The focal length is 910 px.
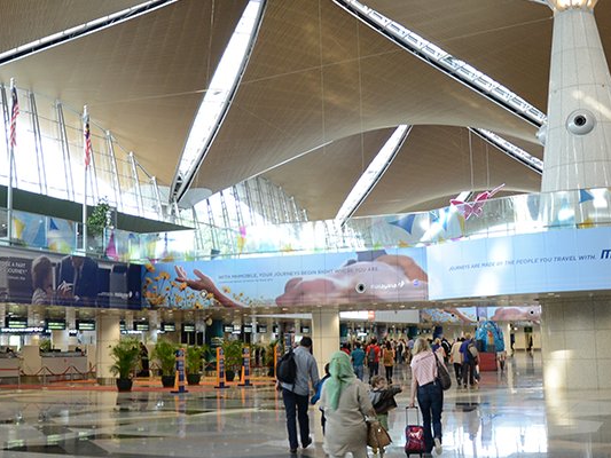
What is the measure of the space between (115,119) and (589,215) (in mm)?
28414

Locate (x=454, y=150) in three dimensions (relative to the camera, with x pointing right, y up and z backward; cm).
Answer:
(963, 511, -6023)

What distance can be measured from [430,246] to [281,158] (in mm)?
24999

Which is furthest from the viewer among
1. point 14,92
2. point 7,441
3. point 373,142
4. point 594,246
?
point 373,142

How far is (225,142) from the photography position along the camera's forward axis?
1767 inches

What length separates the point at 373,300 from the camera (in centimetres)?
2662

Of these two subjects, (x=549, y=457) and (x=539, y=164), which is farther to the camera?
(x=539, y=164)

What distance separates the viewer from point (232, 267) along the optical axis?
2908cm

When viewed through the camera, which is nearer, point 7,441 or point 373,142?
point 7,441

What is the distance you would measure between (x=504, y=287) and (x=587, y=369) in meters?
3.05

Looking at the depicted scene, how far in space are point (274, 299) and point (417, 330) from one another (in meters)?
47.1

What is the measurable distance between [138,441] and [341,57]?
28.9m

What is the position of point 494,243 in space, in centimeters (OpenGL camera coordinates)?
(452, -34, -2236)

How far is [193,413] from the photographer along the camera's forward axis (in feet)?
55.6

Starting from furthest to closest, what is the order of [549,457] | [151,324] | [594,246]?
[151,324] > [594,246] > [549,457]

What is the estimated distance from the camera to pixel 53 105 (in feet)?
139

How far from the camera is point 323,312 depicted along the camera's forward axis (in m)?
31.8

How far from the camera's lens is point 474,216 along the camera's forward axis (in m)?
23.7

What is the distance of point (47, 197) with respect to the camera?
134ft

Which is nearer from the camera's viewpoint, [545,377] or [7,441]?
[7,441]

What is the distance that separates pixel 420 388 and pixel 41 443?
16.3 feet

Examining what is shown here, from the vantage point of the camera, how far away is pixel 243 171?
161ft

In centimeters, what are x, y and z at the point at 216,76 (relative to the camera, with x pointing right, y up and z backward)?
(-404, 692, -4077)
